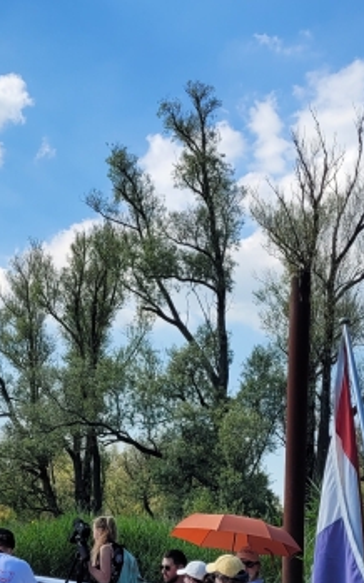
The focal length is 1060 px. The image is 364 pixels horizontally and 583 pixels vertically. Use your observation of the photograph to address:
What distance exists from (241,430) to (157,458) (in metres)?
2.87

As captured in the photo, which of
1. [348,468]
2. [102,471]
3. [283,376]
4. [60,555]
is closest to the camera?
[348,468]

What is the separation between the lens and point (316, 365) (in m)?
25.5

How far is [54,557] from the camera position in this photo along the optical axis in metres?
22.1

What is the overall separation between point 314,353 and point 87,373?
22.0ft

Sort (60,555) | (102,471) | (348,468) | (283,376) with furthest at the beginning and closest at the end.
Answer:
(102,471) > (283,376) > (60,555) > (348,468)

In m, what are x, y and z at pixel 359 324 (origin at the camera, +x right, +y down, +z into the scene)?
(4.25, 0.82, 25.85)

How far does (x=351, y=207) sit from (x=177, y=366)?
5.89m

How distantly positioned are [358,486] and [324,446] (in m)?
20.6

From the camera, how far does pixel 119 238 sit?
30.2 meters

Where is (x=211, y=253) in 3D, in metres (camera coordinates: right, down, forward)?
(0.77, -1.02, 28.84)

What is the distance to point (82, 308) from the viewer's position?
32194 millimetres

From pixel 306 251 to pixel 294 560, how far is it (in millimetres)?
15829

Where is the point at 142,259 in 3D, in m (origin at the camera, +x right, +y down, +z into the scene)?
(-1.06, -0.84, 28.73)

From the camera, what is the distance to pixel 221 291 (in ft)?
94.5

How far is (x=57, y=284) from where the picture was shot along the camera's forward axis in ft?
106

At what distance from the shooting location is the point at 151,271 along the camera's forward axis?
2858 cm

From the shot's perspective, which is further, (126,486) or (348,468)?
(126,486)

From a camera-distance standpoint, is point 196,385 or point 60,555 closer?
point 60,555

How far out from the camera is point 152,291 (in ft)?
95.1

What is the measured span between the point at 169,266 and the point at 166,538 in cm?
977

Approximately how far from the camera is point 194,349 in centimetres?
2766

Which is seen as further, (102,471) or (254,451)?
(102,471)
